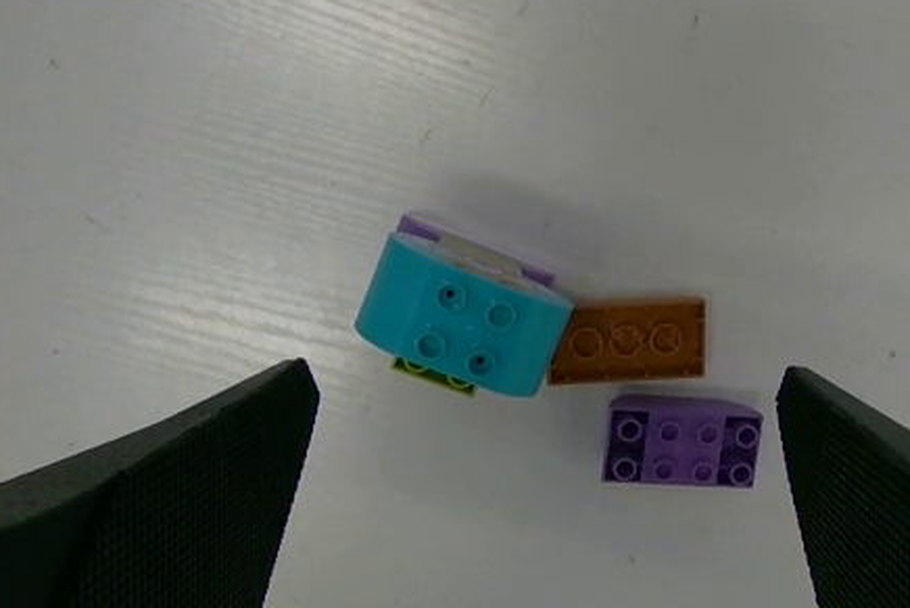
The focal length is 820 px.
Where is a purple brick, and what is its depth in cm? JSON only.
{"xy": [664, 439], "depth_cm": 31.9}
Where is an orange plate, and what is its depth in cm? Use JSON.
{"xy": [641, 337], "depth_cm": 32.3}
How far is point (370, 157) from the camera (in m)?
0.31
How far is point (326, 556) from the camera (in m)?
0.33
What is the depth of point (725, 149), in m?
0.32
